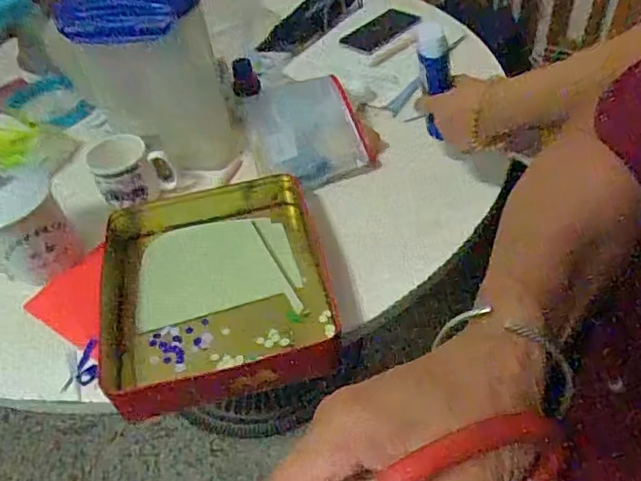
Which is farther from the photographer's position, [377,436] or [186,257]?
[186,257]

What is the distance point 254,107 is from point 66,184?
29.5 cm

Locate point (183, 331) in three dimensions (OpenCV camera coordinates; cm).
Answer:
(-15.1, 10.1, 61.3)

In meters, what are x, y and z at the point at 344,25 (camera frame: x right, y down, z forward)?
(0.045, -0.392, 1.011)

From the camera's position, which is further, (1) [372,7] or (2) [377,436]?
(1) [372,7]

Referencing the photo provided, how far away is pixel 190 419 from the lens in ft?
1.729

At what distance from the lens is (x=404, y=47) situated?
93.4cm

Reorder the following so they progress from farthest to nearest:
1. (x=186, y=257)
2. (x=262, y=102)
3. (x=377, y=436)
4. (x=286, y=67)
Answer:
(x=286, y=67), (x=262, y=102), (x=186, y=257), (x=377, y=436)

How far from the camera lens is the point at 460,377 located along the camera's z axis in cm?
21.5

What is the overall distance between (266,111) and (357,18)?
0.312 m

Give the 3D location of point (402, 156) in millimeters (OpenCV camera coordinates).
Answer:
(115, -118, 783)

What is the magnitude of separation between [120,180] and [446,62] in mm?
438

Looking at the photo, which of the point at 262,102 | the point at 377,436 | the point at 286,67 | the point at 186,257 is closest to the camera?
the point at 377,436

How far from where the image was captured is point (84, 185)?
30.44 inches

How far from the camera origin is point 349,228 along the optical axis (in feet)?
2.423

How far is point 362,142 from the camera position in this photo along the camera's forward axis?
77.7 cm

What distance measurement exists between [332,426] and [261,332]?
1.319 ft

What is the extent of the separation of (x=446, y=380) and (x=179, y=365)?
1.391ft

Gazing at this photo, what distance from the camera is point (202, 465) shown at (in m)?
0.519

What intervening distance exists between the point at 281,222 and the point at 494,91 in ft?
0.984

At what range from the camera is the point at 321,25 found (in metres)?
1.008

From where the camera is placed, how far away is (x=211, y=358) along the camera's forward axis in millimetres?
586
